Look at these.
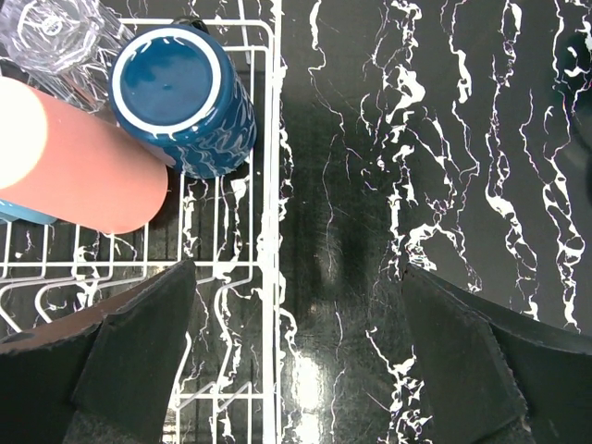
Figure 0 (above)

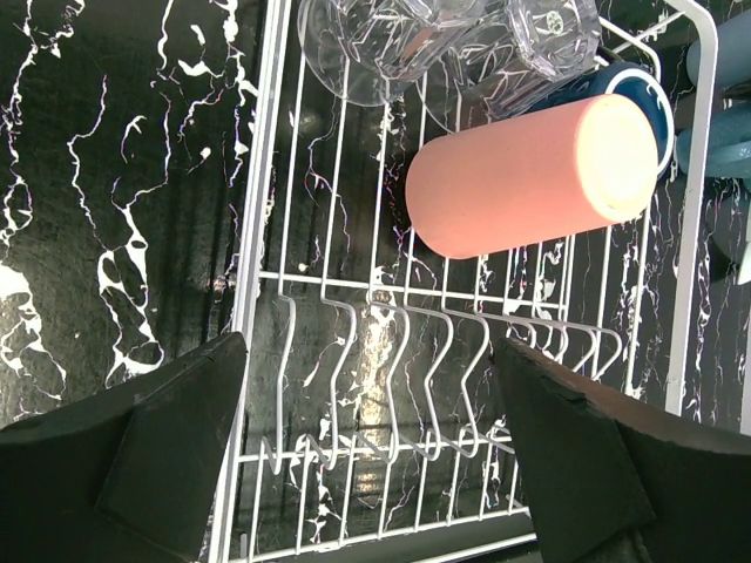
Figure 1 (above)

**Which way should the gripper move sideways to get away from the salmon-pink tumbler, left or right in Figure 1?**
left

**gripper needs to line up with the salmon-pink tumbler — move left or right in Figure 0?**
left

